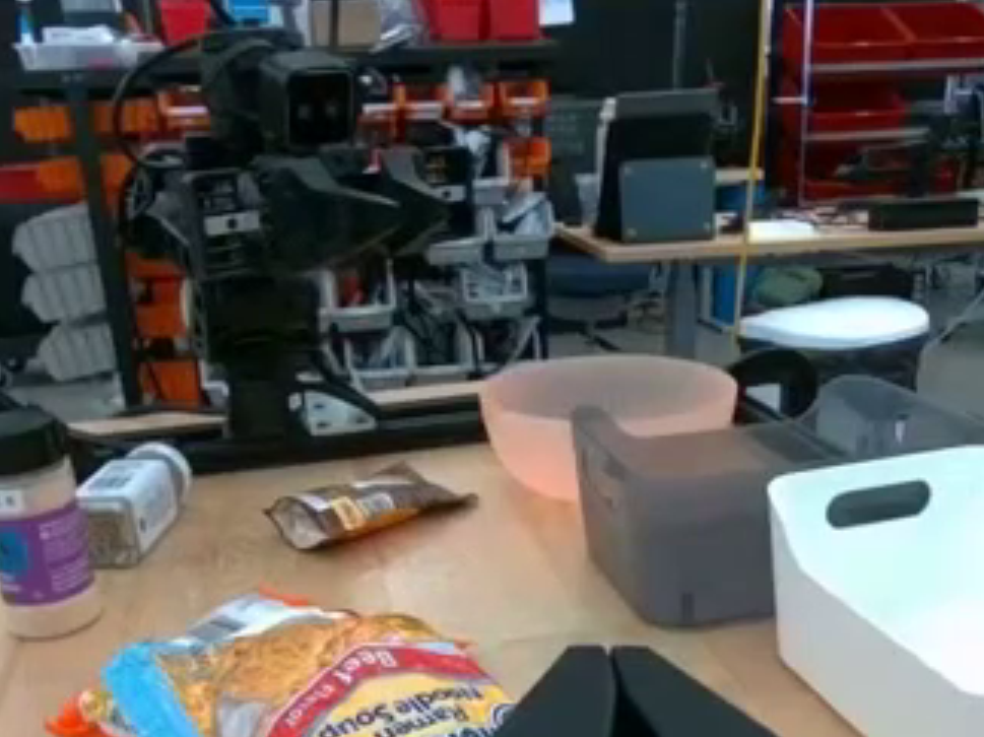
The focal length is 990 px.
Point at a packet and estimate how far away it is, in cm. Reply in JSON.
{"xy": [309, 711], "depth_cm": 33.2}
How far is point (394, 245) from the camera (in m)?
0.563
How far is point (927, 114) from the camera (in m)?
4.961
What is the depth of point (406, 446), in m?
0.762
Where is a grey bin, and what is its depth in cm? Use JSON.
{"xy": [668, 488], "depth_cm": 46.5}
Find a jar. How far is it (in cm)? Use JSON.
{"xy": [10, 443], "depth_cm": 46.7}
